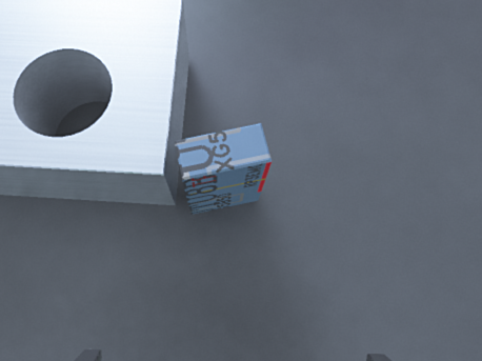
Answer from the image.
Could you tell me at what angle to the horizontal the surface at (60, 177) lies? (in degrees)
90 deg
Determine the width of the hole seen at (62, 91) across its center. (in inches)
1.8 inches
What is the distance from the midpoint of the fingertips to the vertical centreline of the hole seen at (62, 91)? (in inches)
5.1 inches
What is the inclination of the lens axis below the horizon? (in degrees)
71 deg
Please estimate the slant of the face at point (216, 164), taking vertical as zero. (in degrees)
89 deg
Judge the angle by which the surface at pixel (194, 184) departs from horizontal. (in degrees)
90 deg
